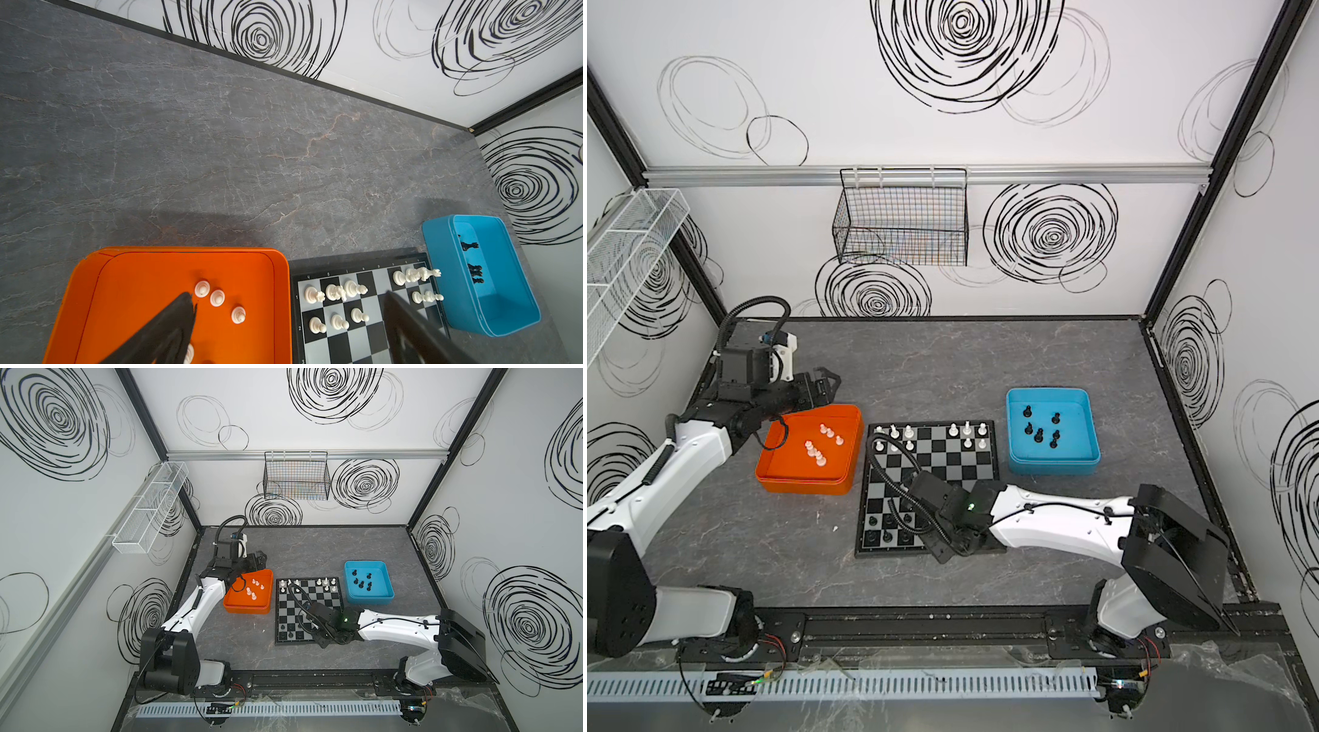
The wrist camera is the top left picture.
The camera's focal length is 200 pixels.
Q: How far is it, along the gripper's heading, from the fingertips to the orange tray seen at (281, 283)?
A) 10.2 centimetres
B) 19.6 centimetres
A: A) 10.2 centimetres
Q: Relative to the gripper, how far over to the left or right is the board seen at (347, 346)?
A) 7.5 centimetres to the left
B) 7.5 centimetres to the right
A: B) 7.5 centimetres to the right
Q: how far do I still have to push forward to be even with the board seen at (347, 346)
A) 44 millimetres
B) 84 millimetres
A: B) 84 millimetres
